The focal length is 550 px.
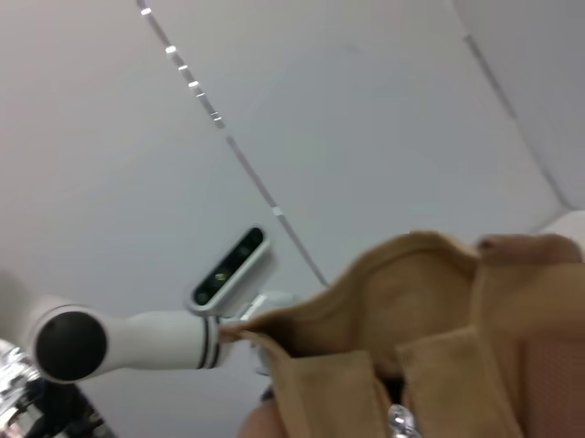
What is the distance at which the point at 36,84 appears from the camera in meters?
0.81

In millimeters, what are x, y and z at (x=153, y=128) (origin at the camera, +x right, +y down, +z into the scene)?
(-220, -140, 842)

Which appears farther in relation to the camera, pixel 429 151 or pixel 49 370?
pixel 429 151

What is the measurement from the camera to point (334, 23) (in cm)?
87.8

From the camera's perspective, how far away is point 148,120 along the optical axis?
84.0 centimetres

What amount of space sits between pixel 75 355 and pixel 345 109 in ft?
1.85

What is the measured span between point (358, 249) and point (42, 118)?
20.55 inches

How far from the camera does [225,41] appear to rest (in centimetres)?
85.2

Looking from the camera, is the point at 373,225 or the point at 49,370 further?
the point at 373,225

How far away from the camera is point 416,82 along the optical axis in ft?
2.98

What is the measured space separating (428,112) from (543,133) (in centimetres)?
19.1

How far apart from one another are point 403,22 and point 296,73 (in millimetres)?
194

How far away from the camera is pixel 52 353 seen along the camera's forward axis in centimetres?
50.0

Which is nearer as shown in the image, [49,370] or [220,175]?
[49,370]

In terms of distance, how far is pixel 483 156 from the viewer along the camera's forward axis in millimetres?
938

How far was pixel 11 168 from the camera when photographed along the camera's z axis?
80.8 centimetres

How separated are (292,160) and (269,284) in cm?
20.5

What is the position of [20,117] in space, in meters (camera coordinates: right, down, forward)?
(-0.401, -0.149, 0.806)

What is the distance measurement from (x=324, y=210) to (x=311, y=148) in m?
0.10

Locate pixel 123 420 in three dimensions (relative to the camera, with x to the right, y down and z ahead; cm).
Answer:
(-27.0, 31.1, 86.5)

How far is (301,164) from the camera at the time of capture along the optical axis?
88.8cm
